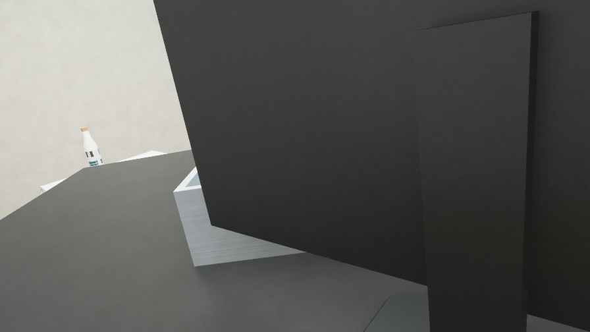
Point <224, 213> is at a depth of 42.3 centimetres.
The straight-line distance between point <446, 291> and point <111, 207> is 80.1 centimetres.
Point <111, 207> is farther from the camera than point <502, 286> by 63.3 centimetres.
